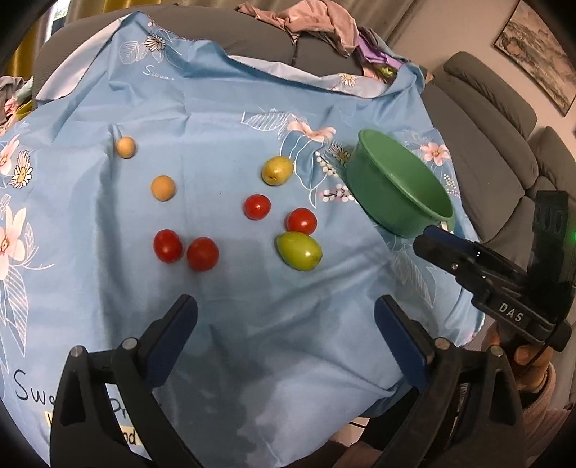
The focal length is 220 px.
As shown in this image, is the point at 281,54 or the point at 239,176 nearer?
the point at 239,176

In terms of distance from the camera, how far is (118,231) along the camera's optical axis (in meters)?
0.162

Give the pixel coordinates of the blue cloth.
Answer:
(223, 108)

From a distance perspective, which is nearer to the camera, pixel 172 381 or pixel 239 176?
pixel 172 381

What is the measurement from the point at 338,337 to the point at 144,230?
0.207m

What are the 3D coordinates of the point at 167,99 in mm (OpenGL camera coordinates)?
(-191, 215, -260)

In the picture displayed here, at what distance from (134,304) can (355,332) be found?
0.200m

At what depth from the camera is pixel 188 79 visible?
379 mm

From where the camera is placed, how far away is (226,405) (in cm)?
11.4

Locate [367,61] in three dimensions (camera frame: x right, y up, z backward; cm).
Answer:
(26.9, 59.8, -54.7)

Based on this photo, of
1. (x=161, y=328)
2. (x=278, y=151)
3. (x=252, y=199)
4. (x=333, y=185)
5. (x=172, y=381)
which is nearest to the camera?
(x=161, y=328)

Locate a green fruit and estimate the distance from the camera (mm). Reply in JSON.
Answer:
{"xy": [299, 250], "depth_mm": 200}

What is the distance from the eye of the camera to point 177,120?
0.796 feet

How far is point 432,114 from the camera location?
643 mm

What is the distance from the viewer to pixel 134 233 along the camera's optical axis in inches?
6.66

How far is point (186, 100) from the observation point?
1.014 ft

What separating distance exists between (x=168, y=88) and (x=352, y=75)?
0.540 meters

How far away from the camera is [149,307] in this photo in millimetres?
142

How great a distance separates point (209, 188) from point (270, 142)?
141 mm
